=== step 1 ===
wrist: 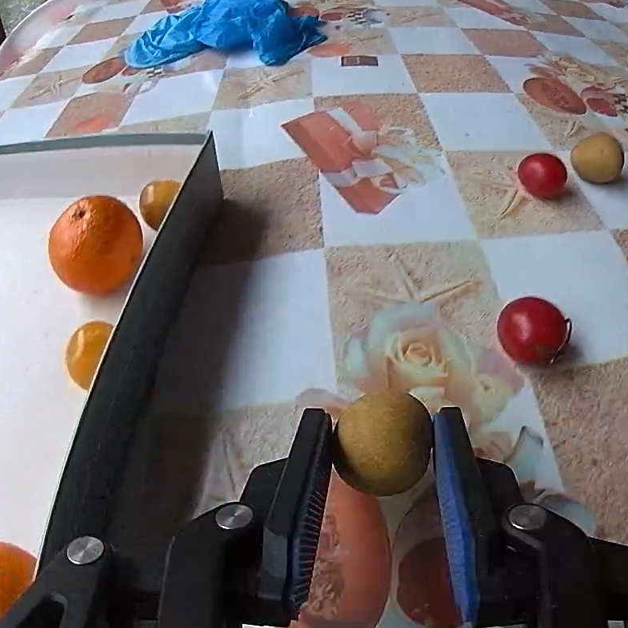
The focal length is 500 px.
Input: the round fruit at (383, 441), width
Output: About 2.2 centimetres.
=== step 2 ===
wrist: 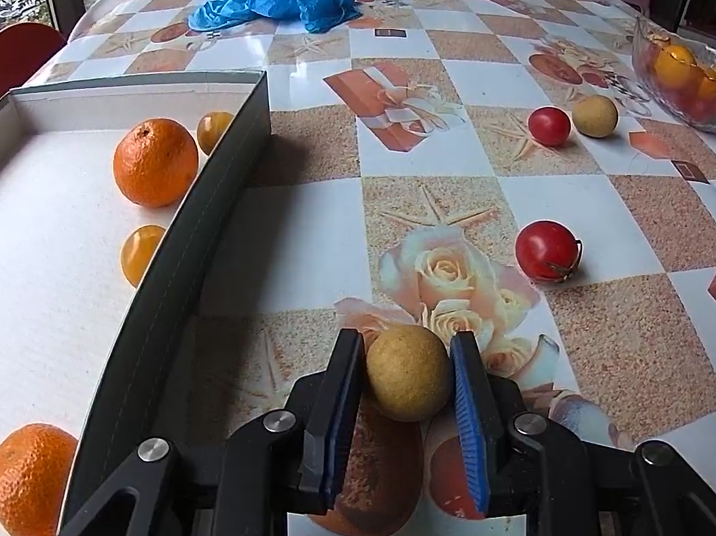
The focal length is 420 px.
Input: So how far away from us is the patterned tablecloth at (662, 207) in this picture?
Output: About 19.2 centimetres.
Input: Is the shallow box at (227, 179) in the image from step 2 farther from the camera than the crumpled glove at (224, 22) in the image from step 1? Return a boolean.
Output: False
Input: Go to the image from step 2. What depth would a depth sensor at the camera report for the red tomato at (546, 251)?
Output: About 14.2 centimetres.
